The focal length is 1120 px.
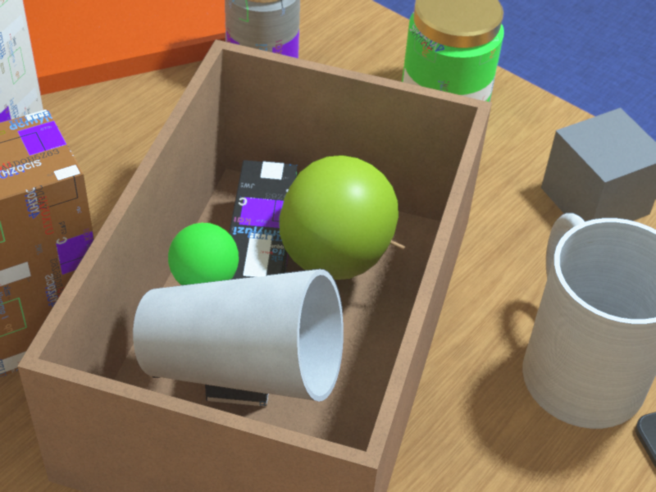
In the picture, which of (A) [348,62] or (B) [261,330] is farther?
(A) [348,62]

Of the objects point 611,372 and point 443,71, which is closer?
point 611,372

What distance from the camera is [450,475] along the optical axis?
706 mm

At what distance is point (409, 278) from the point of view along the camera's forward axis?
81.0 cm

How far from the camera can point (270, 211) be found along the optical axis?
31.07 inches

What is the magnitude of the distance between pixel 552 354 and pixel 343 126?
22.6 cm

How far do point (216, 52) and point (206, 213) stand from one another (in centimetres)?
12.5

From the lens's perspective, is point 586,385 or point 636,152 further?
point 636,152

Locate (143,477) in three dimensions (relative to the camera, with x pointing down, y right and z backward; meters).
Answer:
(0.134, -0.107, -0.651)

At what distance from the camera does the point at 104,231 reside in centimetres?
67.0

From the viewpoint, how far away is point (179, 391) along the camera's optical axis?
2.414ft

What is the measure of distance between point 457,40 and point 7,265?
1.256 feet

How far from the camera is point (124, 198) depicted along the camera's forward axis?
27.10 inches

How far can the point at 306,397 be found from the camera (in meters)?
0.62

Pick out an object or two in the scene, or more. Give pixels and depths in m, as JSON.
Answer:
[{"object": "cube", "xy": [603, 169], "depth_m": 0.812}, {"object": "mug", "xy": [587, 343], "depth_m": 0.676}]

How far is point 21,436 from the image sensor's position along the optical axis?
2.333ft

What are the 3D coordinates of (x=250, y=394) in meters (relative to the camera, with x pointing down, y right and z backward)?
(0.095, -0.050, -0.721)

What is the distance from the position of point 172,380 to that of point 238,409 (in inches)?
1.93
